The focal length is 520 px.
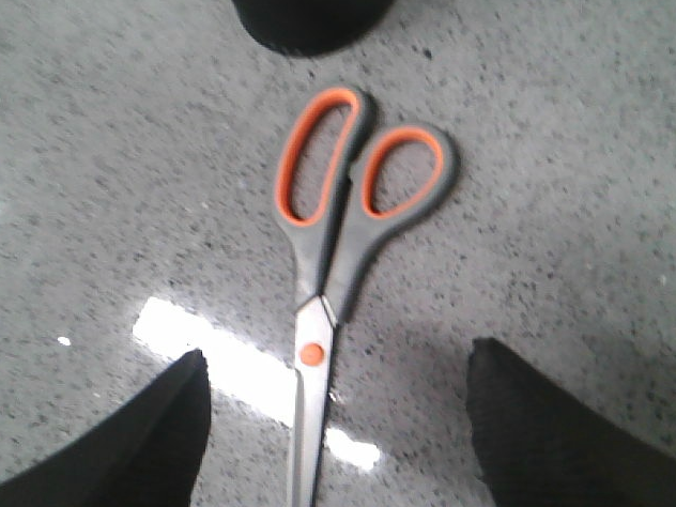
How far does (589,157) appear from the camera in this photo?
21.5 cm

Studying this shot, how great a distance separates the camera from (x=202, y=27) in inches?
10.41

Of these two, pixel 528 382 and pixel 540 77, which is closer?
pixel 528 382

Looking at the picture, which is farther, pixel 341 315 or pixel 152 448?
pixel 341 315

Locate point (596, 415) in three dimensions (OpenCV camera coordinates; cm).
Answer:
(4.1, 2.5, 8.3)

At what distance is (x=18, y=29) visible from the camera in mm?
287

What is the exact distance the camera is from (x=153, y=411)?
0.286 ft

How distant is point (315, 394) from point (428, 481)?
0.06m

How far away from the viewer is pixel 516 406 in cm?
9.0

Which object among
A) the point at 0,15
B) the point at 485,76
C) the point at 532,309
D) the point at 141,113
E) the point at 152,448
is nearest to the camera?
the point at 152,448

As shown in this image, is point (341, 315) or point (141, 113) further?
point (141, 113)

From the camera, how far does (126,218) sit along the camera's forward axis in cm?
25.2

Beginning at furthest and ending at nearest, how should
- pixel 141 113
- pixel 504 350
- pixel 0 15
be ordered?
pixel 0 15
pixel 141 113
pixel 504 350

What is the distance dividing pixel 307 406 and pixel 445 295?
72 millimetres

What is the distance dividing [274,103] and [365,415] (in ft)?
0.48

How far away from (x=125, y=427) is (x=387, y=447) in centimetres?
14.7

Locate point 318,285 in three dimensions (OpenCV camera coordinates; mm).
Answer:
(-8, 13, 223)

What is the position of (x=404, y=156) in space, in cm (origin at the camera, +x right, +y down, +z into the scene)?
(3.0, -4.3, 23.2)

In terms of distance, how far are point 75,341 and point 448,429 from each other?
0.17 metres

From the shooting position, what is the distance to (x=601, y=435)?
0.08 metres

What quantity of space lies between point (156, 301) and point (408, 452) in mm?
128

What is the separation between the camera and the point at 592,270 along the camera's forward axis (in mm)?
207

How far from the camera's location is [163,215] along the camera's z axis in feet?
0.81
